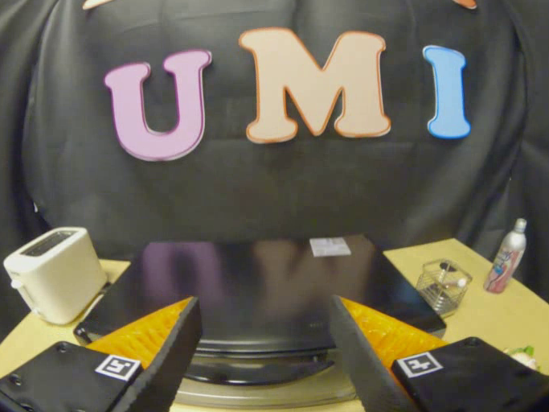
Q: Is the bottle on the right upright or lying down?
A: upright
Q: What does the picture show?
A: A robot gripper's view of a tabletop with a white toaster, a large dark glossy object, a small basket and a bottle, in front of a black backdrop with big colourful letters.
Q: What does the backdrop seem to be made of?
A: black fabric or plastic sheeting
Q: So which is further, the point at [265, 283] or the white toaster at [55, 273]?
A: white toaster
